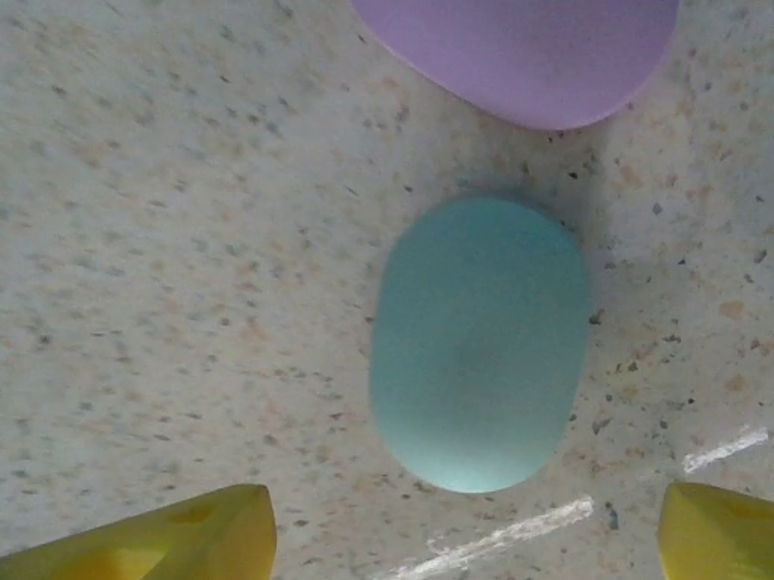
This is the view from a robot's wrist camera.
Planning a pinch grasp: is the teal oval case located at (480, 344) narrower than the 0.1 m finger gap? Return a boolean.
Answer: true
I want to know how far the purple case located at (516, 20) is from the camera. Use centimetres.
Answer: The camera is 9.5 cm from the purple case located at (516, 20).
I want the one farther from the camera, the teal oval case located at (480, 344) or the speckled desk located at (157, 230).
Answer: That would be the speckled desk.
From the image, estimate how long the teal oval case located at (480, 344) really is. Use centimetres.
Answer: Looks like 5.9 cm.
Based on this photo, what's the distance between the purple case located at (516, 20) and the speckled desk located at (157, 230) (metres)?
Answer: 0.098 m or so.
